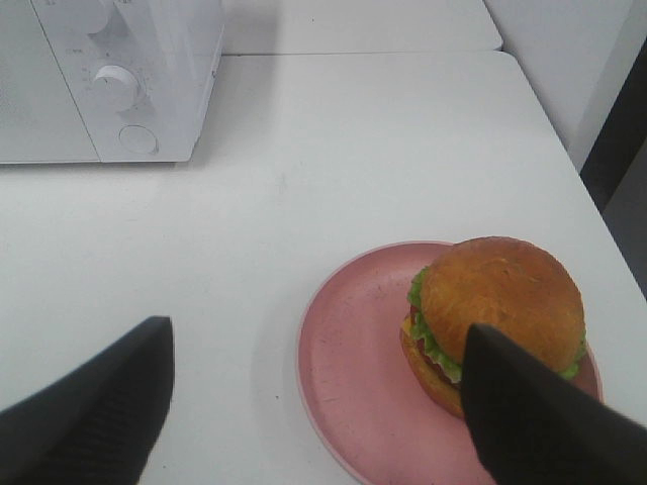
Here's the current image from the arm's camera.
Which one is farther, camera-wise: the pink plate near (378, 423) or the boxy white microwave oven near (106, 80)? It's the boxy white microwave oven.
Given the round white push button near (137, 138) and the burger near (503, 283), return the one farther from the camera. That would be the round white push button.
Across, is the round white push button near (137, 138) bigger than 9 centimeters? no
